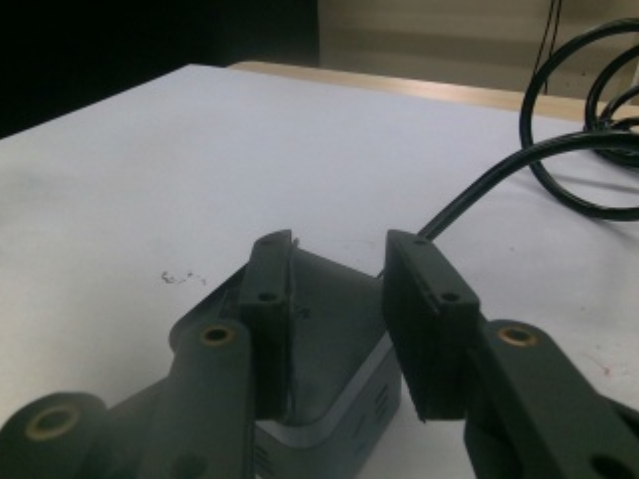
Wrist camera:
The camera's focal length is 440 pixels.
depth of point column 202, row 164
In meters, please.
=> Its depth is about 0.358 m.
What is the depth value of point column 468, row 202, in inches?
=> It's about 7.6 in away.
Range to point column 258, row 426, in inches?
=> I'd estimate 4.8 in.
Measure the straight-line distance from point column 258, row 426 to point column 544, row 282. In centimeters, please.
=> 16.3 cm
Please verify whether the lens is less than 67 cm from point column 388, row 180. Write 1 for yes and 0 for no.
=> 1
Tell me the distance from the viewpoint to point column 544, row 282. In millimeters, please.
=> It's roughly 217 mm from the lens.
